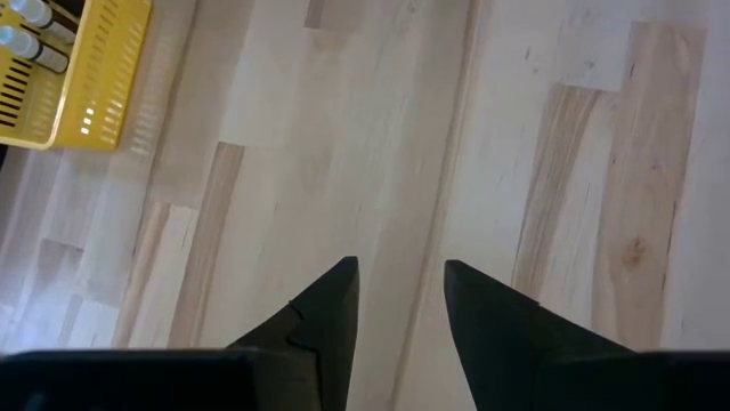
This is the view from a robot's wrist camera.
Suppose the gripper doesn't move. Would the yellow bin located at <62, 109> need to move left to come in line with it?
no
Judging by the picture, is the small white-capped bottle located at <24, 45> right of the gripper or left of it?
left
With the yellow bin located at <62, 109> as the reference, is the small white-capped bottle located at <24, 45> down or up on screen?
up
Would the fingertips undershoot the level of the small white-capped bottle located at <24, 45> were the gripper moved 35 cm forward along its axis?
no
